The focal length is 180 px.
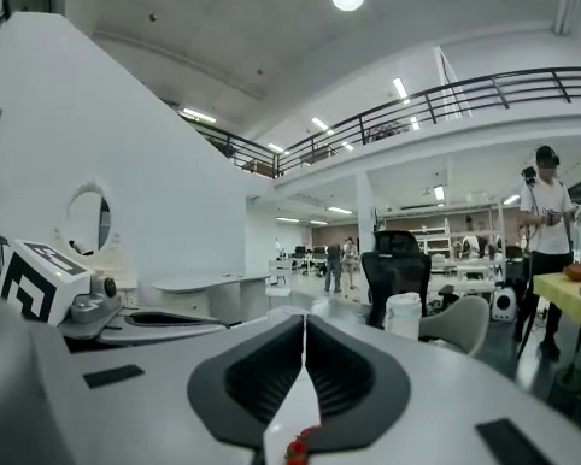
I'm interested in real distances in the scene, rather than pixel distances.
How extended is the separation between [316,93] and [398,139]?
122.19 inches

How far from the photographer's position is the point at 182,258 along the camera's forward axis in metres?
1.769

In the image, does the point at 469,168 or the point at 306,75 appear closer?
the point at 469,168

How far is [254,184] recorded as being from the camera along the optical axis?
4606mm

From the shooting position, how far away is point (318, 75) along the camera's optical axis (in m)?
3.646

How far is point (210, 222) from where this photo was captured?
6.682 ft

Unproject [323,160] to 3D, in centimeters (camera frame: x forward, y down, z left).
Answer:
(359.0, -149.9, -68.1)

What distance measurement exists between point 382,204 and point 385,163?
2.004 meters

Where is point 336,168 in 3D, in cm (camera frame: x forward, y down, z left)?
(346.3, -130.3, -92.7)

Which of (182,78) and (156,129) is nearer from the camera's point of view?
(156,129)

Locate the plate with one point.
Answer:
[293, 415]

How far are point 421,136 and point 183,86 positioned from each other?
6262mm

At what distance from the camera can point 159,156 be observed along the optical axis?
1.623 m

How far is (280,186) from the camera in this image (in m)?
4.698

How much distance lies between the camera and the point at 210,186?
2058mm

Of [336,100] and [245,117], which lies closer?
[336,100]

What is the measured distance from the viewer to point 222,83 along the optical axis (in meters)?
4.187

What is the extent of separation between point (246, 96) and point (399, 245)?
596.2cm
